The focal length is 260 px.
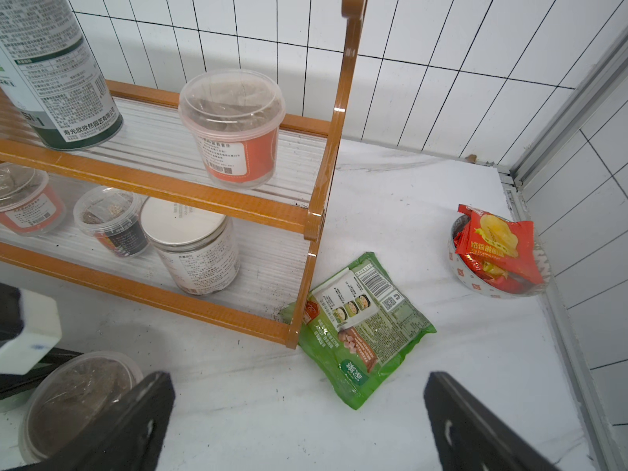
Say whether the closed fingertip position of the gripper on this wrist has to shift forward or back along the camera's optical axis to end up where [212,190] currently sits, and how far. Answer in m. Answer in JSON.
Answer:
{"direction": "forward", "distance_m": 0.123}

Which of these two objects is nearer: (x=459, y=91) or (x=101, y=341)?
(x=101, y=341)

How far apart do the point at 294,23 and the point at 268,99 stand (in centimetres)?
34.9

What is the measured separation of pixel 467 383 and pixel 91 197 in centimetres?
47.6

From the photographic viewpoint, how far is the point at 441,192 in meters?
0.487

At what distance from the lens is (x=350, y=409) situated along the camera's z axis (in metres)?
0.275

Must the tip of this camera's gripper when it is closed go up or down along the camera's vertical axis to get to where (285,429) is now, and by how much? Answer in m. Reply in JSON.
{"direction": "down", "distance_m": 0.128}

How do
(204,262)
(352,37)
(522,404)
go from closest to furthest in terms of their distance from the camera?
1. (352,37)
2. (204,262)
3. (522,404)

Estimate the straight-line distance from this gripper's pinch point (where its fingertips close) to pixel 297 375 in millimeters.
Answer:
216

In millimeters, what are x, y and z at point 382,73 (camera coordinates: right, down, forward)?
(124, -275, 488)

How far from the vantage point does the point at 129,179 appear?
0.704 ft

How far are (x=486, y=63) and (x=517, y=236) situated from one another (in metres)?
0.285

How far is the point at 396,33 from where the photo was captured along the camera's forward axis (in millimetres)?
442

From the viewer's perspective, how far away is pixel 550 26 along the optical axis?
0.408m

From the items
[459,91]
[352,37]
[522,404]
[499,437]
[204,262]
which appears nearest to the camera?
[499,437]

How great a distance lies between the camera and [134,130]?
261 millimetres

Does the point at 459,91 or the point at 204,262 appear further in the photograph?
the point at 459,91

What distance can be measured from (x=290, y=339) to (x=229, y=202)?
0.488ft

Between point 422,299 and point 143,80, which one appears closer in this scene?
point 422,299

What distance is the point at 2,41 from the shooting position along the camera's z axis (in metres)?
0.172

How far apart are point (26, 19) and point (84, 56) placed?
1.62 inches

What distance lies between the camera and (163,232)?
23.9 cm

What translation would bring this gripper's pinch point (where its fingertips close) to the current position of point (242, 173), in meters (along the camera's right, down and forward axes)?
(-0.054, -0.098, 0.117)

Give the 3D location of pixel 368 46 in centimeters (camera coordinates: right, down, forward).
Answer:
(9.2, -30.4, 45.9)

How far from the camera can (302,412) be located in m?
0.270

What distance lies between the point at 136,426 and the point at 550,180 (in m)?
0.646

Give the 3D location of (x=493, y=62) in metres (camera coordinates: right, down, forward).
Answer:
(0.294, -0.266, 0.451)
